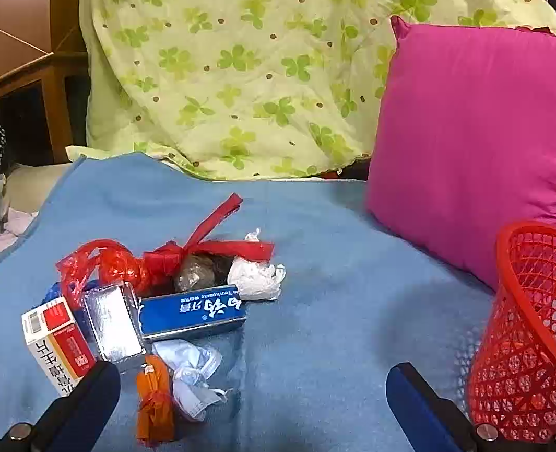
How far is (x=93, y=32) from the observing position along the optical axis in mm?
872

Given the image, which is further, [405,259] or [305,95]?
[305,95]

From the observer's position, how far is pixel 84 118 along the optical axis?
1.021 metres

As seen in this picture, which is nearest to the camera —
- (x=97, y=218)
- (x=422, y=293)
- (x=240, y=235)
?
(x=422, y=293)

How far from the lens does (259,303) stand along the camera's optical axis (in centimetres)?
35.3

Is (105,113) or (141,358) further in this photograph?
(105,113)

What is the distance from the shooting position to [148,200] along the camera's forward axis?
0.630m

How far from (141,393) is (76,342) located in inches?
2.65

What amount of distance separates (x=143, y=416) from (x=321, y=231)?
391 mm

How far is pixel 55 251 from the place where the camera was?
47.2cm

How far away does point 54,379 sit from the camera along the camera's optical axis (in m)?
0.193

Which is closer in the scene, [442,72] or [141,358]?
[141,358]

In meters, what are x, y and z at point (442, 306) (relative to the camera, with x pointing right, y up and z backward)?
(0.203, -0.091, -0.343)

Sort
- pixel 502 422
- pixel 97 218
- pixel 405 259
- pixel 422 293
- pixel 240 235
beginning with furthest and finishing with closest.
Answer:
pixel 97 218 → pixel 240 235 → pixel 405 259 → pixel 422 293 → pixel 502 422

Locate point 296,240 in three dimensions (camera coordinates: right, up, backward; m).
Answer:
(0.029, -0.022, -0.490)

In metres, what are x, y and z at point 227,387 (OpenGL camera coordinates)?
(-0.042, -0.139, -0.248)

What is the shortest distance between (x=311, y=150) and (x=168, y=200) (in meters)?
0.464

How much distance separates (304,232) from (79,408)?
462 millimetres

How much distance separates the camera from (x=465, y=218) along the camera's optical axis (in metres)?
0.362

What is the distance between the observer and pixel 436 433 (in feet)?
0.216

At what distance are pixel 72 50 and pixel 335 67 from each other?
931mm

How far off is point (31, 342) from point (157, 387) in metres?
0.108

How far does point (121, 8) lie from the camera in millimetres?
861
